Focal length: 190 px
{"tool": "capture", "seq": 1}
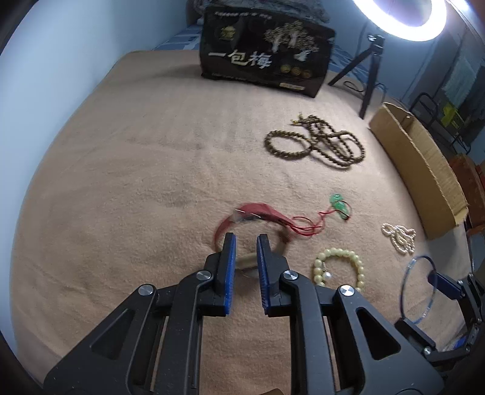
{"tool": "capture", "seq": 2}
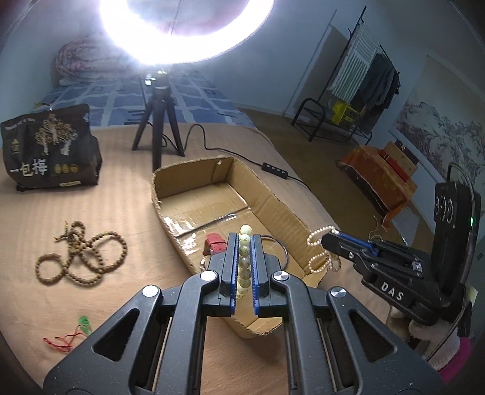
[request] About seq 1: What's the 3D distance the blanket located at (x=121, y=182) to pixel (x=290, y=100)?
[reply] 29.0 centimeters
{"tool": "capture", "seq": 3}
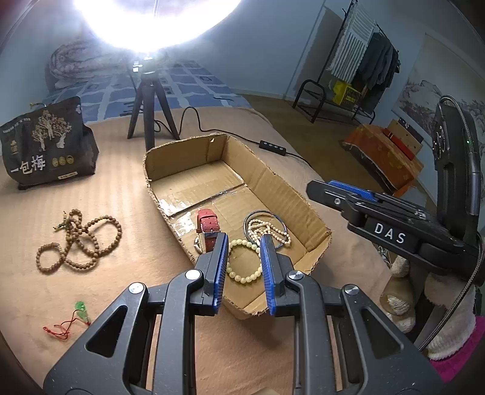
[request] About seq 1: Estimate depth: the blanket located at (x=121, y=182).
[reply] 17.3 centimeters
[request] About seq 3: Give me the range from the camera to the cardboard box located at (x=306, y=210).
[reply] 26.6 centimeters
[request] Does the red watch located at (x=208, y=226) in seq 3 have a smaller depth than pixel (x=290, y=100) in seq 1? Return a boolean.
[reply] true
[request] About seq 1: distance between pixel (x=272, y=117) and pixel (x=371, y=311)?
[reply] 26.1 centimeters
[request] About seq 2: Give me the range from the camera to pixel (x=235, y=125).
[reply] 60.3 centimeters
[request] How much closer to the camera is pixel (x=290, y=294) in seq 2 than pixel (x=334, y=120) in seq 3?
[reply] 191.0 centimeters
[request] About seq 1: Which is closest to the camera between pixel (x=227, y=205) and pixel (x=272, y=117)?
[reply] pixel (x=227, y=205)
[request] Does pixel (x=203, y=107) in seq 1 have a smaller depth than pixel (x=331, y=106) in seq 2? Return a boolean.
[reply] true
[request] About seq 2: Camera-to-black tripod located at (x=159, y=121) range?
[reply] 27.6 centimeters
